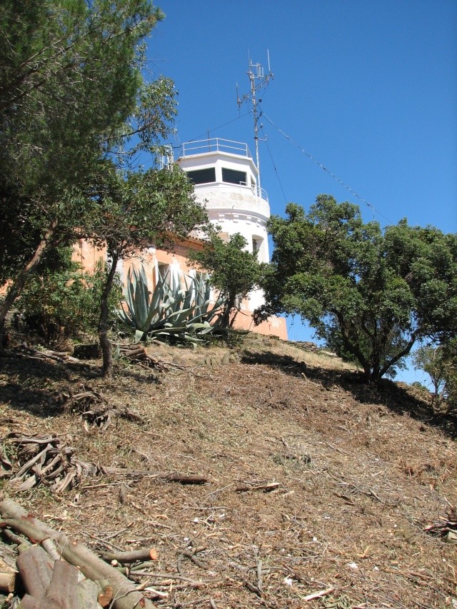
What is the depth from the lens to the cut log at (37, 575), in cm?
415.6
